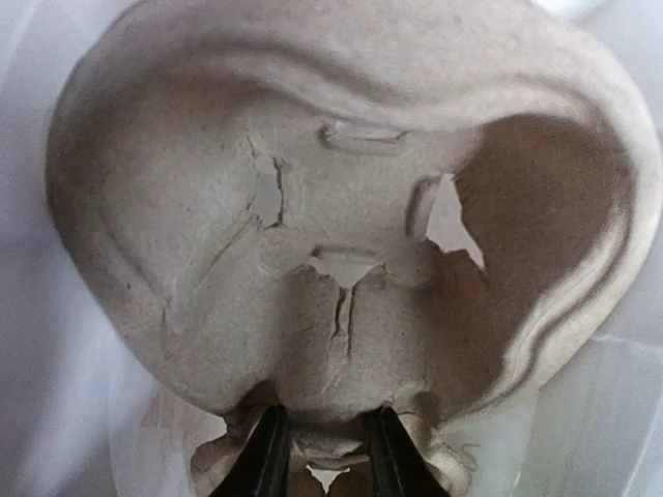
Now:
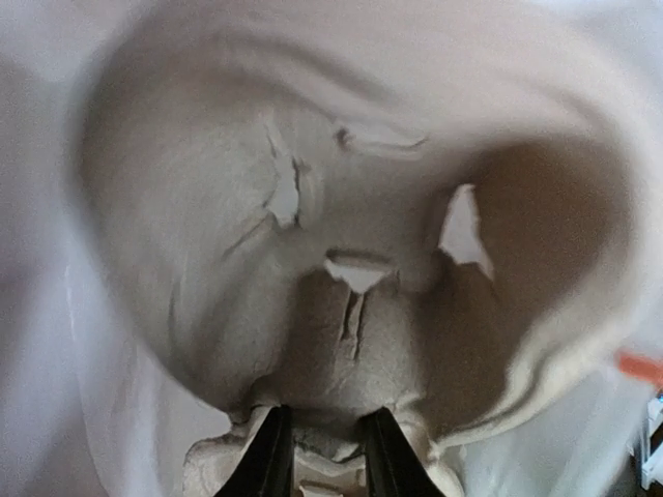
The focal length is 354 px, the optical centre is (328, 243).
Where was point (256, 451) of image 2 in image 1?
on the gripper
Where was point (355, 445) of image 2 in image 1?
moved
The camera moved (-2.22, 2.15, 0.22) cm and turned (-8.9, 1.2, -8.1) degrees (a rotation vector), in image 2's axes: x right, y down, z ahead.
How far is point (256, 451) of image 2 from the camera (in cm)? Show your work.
Same point in image 1: it moves with the camera, so can't triangulate
Depth ~ 6.8 cm
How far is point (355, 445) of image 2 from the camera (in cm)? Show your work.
Same point in image 1: it moved, so can't triangulate
Depth ~ 8.4 cm
